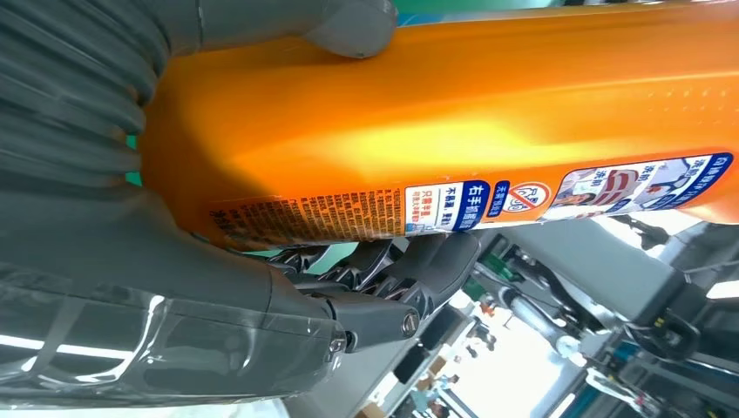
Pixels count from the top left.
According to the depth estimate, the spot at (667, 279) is 0.995 m from the camera.
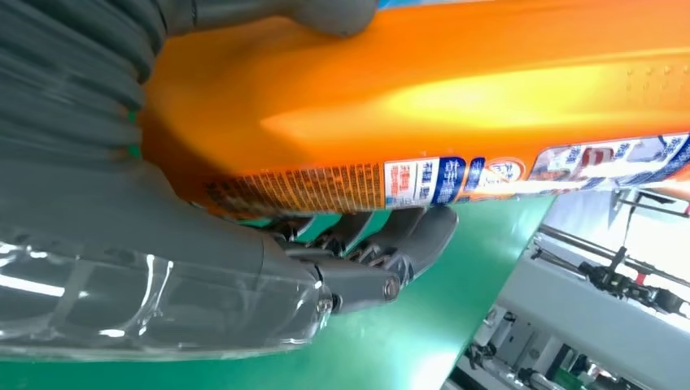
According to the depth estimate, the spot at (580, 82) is 0.114 m from the camera.
